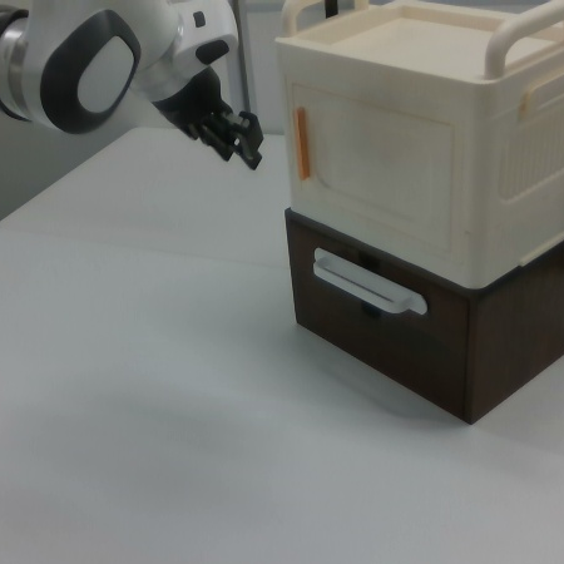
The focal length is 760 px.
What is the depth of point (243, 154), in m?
0.901
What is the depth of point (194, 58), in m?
0.760
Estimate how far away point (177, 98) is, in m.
0.799
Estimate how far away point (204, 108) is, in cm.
82.2
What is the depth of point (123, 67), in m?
0.694
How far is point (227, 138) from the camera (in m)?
0.881
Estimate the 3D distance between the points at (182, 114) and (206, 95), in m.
0.032
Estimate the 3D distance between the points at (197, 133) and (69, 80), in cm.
25.7
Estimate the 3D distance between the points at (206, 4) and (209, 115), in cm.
11.9
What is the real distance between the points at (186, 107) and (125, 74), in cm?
12.2
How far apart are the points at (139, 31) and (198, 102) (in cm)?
11.8
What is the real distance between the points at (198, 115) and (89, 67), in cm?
18.2
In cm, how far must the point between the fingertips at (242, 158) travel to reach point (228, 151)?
2.2
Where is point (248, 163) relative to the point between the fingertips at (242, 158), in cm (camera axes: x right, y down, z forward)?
0.7, 1.2, -3.0
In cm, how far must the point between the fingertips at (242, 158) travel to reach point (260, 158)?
3.5
